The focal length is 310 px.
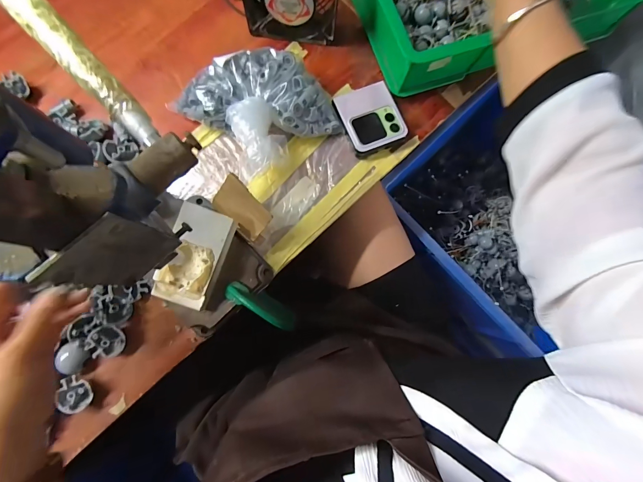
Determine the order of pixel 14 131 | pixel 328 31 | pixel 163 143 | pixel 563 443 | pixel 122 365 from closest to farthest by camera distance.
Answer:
pixel 14 131, pixel 563 443, pixel 163 143, pixel 122 365, pixel 328 31

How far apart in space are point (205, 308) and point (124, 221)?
199mm

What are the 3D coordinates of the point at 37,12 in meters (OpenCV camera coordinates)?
(-0.192, -0.154, 0.209)

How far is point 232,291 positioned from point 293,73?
281 millimetres

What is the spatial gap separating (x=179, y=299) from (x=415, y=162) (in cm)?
46.1

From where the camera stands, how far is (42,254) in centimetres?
15.9

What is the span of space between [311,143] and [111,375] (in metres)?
0.38

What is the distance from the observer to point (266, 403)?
0.27 metres

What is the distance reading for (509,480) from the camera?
16.6 centimetres

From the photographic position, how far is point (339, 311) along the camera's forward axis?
1.579 ft

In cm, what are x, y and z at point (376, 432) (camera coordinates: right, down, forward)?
(3.5, 12.3, 20.0)

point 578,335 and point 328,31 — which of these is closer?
point 578,335

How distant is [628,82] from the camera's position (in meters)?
0.81

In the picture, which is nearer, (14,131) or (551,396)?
(14,131)

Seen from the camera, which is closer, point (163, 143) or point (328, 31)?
point (163, 143)

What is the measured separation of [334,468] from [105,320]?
0.999 ft

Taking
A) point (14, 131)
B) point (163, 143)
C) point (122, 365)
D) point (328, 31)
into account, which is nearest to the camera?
point (14, 131)

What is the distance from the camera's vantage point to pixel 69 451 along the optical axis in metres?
0.36

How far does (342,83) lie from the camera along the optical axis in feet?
1.46

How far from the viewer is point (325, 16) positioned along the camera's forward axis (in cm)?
45.8

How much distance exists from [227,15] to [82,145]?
0.34 m

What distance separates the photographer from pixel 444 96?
1.482 feet

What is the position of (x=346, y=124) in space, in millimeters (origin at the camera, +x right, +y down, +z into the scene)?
(33, -156, 414)
